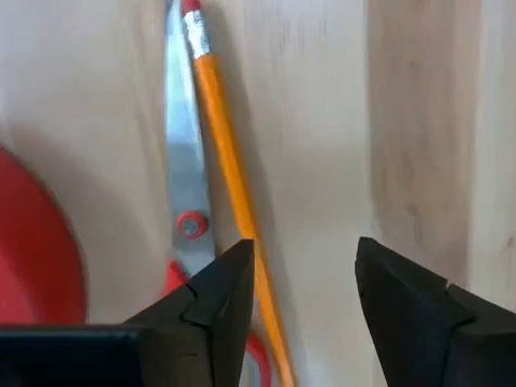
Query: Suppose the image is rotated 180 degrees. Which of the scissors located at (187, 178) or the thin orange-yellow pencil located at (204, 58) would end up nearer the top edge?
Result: The scissors
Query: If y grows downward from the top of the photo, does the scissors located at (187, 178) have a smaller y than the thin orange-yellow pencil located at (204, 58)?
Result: No
